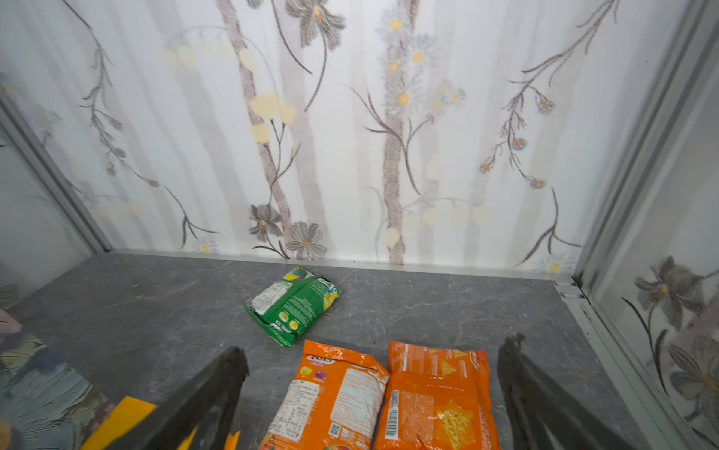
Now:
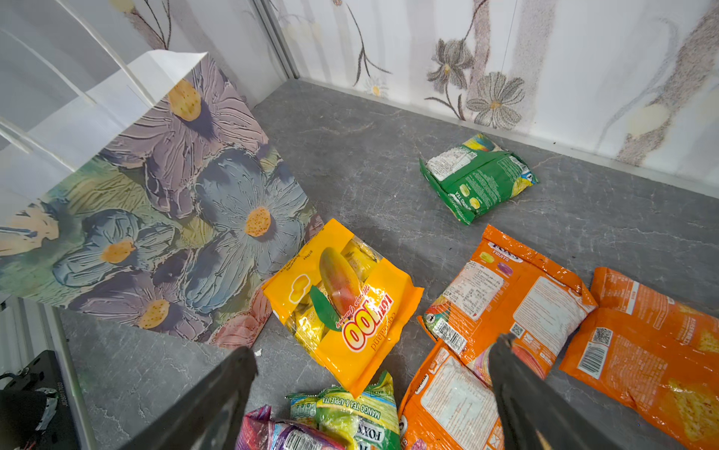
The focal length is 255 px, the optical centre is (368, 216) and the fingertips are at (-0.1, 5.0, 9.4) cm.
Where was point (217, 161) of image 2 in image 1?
out of view
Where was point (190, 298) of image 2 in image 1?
out of view
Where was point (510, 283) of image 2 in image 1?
[325, 386]
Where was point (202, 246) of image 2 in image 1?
out of view
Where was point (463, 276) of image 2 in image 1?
[286, 400]
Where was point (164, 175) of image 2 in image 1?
out of view
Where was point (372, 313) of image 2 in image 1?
out of view
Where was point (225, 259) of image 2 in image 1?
out of view
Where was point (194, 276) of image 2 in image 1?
out of view
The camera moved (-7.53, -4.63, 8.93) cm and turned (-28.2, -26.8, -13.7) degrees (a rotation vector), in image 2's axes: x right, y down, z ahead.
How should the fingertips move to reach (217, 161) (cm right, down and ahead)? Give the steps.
In image 1: out of view, so can't triangulate
Estimated depth ≈ 24.3 cm
Right of the camera ≈ -14.5 cm
Down from the camera ≈ -4.9 cm
Offset = (right, down, depth) - fingertips = (-14.5, -4.9, 24.3) - (-0.1, 5.0, 9.4) = (-14.4, -9.9, 14.9) cm
Between the fingers? no
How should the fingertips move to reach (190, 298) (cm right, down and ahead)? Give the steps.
In image 1: out of view, so can't triangulate
Estimated depth ≈ 26.1 cm
Right of the camera ≈ -18.4 cm
Down from the camera ≈ 8.0 cm
Offset = (right, down, depth) - fingertips = (-18.4, 8.0, 26.1) - (-0.1, 5.0, 9.4) = (-18.3, 3.0, 16.7) cm
Between the fingers? no
